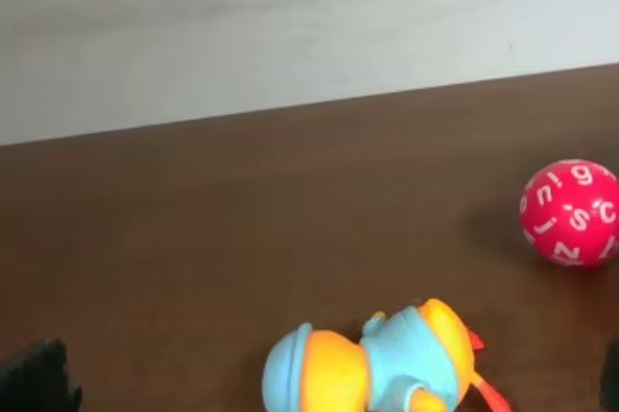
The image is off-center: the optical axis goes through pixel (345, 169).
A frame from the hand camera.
Prompt: From the spot where the gripper fingertips meet, where is the duck toy? I want three numbers in centimeters, along the camera axes x right, y down, z forward.
Response: (2.6, 5.8, 15.3)

Prompt: In centimeters, how far is the red numbered ball from the fingertips along x, y and z, given camera axes x right, y down, z forward? Positive values mean it lies in that axis's positive direction from the fingertips.
Response: (13.4, -1.6, 22.3)

